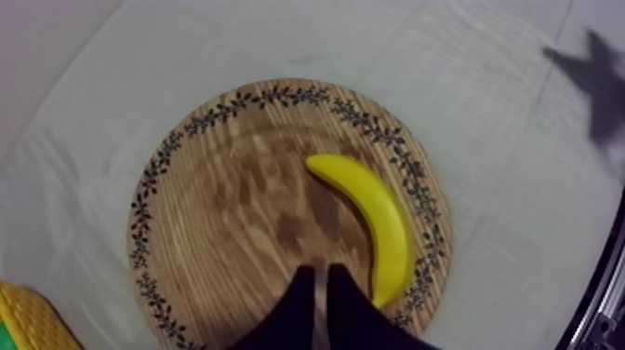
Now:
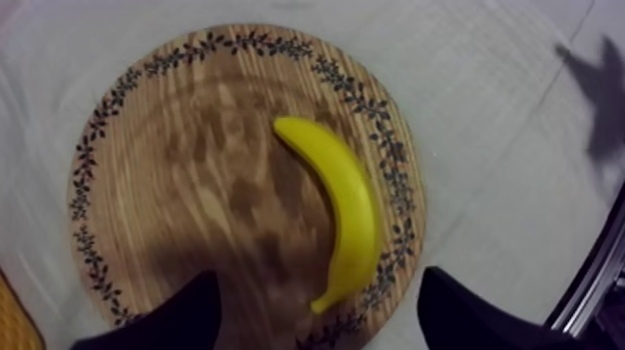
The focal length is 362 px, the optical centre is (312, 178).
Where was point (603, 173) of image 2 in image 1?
[609, 154]
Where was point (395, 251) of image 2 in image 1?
[429, 255]
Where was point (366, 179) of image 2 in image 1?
[393, 197]
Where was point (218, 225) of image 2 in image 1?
[269, 257]
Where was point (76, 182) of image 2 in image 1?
[135, 235]
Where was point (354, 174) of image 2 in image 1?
[382, 194]
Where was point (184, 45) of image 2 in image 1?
[217, 105]
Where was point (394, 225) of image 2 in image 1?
[424, 233]
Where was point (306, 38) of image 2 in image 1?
[322, 85]
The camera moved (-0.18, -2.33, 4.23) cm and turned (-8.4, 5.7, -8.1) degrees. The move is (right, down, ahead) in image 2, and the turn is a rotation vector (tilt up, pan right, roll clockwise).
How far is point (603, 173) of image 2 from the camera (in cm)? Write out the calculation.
Same point in image 1: (609, 154)
Lens distortion: too large to triangulate
Depth by eye ≈ 29.2 cm
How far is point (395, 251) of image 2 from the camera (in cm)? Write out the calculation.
Same point in image 1: (429, 255)
Lens distortion: too large to triangulate
Depth by eye ≈ 28.1 cm
